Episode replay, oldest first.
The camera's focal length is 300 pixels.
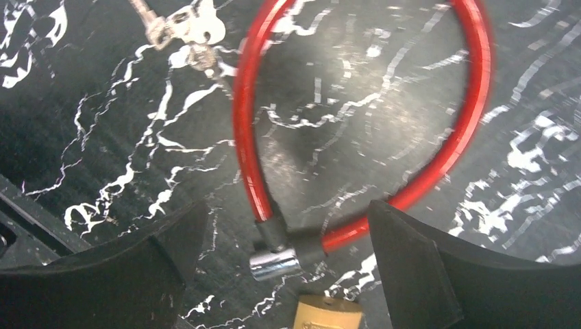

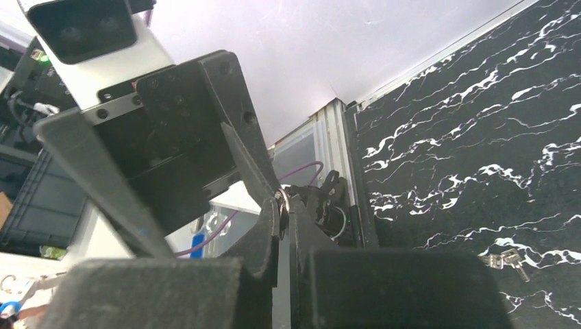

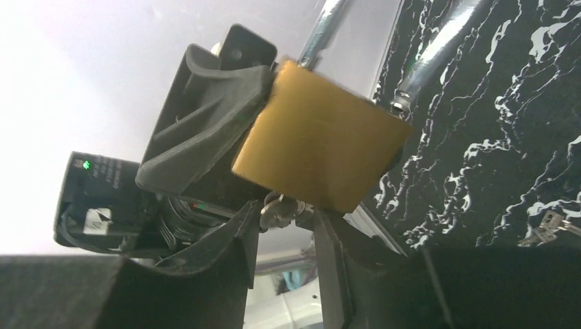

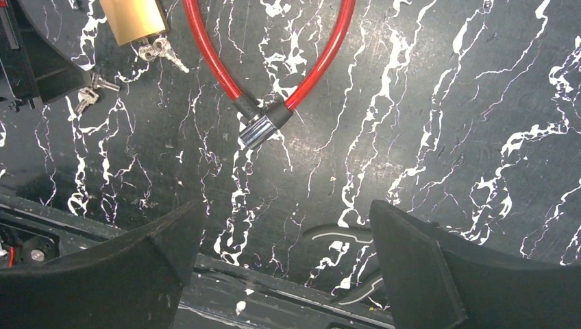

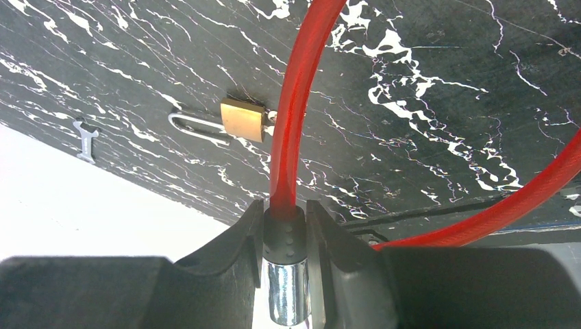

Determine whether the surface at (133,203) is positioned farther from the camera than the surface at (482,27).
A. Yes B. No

A

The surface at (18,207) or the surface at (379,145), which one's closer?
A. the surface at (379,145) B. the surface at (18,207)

A

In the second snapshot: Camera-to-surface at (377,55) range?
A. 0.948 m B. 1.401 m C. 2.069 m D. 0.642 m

D

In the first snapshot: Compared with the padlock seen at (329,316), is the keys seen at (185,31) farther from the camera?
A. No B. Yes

A

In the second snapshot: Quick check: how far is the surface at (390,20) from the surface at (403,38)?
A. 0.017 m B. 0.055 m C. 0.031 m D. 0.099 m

B

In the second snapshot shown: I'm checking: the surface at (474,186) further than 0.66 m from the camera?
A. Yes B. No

B

